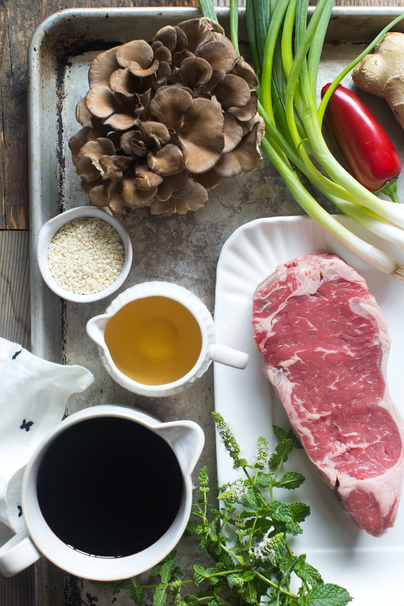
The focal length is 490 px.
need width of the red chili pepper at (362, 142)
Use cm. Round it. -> 4 cm
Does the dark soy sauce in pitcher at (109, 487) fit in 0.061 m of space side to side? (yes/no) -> No
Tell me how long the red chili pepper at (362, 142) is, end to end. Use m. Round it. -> 0.11 m
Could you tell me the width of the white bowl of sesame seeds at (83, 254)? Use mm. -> 71 mm
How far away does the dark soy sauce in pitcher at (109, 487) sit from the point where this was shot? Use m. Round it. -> 0.34 m
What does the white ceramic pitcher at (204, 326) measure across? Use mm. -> 82 mm
